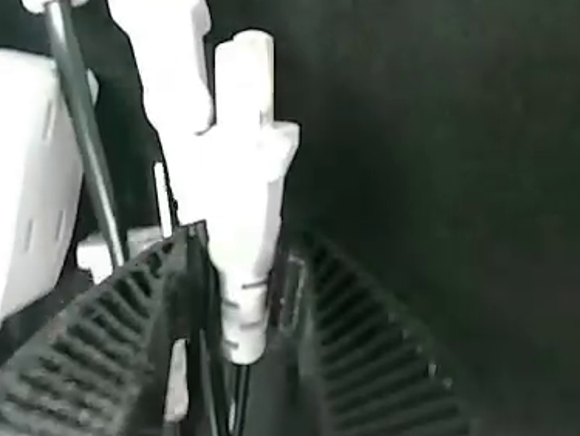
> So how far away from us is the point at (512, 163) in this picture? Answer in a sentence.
The estimated depth of the point at (512, 163) from the camera is 135 millimeters.
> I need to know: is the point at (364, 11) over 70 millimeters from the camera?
yes
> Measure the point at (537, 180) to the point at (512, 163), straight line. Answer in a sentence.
The point at (512, 163) lies at a distance from the point at (537, 180) of about 6 millimeters.
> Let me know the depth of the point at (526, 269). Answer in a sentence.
From where the picture was taken, the point at (526, 269) is about 138 millimeters away.
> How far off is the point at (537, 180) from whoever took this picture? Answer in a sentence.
The depth of the point at (537, 180) is 135 millimeters.
